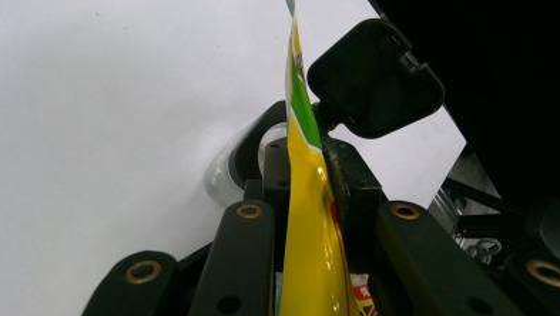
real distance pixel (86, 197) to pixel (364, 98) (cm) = 21.1
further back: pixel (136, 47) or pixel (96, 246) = pixel (136, 47)
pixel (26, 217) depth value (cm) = 20.4
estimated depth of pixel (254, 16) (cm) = 32.6
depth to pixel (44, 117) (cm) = 22.0
